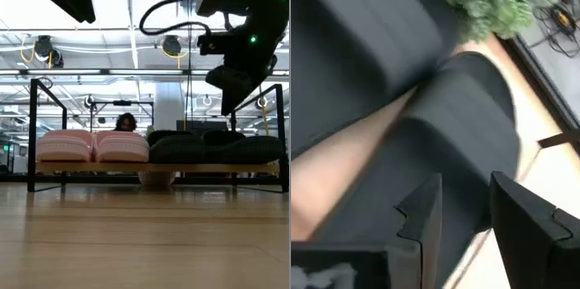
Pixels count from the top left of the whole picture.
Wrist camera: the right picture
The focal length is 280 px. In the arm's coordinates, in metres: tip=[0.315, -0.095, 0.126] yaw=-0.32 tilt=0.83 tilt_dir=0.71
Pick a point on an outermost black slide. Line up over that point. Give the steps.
Outermost black slide: at (445, 153)
Spot straight below the gripper: (395, 197)
Error right in the image ≈ 0.021 m
Error up in the image ≈ 0.026 m
Image right, in the arm's axes = (cos(yaw), sin(yaw)) = (cos(-0.32), sin(-0.32)) = (0.949, -0.315)
Image up, in the arm's axes = (-sin(yaw), cos(yaw)) = (0.315, 0.949)
Move = error right · image right + error up · image up = 0.021 · (0.949, -0.315) + 0.026 · (0.315, 0.949) = (0.028, 0.018) m
New position = tip + move = (0.315, -0.095) + (0.028, 0.018) = (0.343, -0.077) m
Distance to move = √(0.028² + 0.018²) = 0.033 m
Lined up before moving (within 0.02 m)? 0.033 ≥ 0.02, so no
